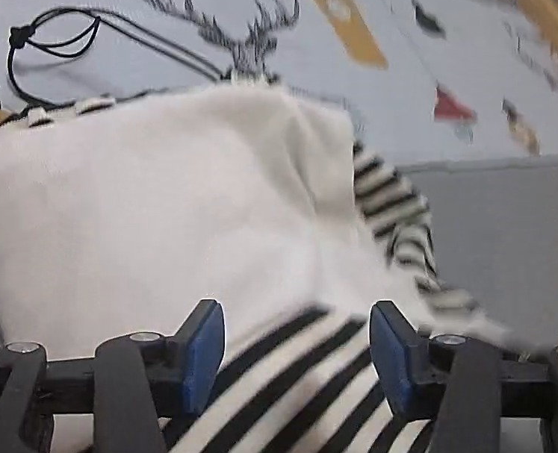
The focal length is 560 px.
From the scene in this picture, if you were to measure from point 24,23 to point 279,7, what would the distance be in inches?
9.92

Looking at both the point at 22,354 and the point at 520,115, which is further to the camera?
the point at 520,115

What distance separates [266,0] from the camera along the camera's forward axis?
503 millimetres

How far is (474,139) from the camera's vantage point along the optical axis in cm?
55.7

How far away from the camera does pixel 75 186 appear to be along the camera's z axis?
0.714 feet

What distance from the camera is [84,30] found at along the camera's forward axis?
37.9 centimetres

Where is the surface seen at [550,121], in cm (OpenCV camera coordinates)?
(37.0, -13.9, 68.3)

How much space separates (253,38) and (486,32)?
435mm

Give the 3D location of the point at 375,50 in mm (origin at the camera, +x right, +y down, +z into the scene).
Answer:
(100, -183, 552)

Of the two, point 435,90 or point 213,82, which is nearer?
point 213,82

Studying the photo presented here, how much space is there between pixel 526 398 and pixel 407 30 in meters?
0.591

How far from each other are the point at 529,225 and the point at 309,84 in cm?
26.7

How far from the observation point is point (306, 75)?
0.473m

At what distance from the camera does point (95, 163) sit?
22.2 cm

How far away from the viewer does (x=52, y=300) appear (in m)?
0.208

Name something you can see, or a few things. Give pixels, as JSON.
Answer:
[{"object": "thin black cord", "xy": [54, 45]}]

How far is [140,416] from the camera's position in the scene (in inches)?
3.00

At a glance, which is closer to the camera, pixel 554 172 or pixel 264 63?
pixel 264 63
